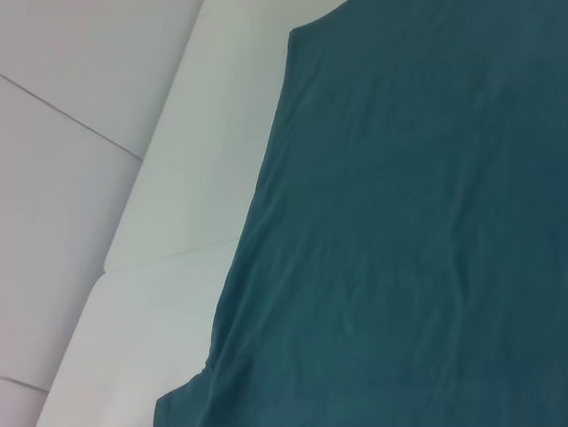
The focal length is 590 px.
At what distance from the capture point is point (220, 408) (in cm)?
50.6

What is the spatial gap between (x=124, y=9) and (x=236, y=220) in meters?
0.552

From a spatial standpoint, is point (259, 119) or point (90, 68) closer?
point (259, 119)

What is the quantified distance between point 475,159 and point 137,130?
69.2 cm

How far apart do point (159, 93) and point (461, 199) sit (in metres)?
0.730

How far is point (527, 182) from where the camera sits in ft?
1.275

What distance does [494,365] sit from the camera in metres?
0.346

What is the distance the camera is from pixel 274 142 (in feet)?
2.198

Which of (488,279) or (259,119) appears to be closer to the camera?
(488,279)

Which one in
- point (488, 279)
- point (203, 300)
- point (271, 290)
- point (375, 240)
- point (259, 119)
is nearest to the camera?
point (488, 279)

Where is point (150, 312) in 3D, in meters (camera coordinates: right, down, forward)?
(-0.158, 0.118, 0.705)

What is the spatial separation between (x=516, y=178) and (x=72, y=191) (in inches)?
27.58

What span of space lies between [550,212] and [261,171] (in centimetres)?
35.3

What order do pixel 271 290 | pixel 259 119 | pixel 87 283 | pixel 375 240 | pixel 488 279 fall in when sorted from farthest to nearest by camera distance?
pixel 87 283, pixel 259 119, pixel 271 290, pixel 375 240, pixel 488 279

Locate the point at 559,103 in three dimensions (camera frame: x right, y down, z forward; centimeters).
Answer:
(18.3, -7.3, 39.9)

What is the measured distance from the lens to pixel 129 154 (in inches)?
38.68

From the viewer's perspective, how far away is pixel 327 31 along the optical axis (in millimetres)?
701

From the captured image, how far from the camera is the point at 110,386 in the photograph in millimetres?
694

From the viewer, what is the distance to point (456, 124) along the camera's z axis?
0.464m

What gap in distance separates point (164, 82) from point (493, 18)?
678mm

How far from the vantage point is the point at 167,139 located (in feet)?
3.073

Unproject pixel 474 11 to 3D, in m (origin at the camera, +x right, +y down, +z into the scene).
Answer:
(0.162, -0.172, 0.513)

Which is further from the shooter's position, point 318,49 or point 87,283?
point 87,283
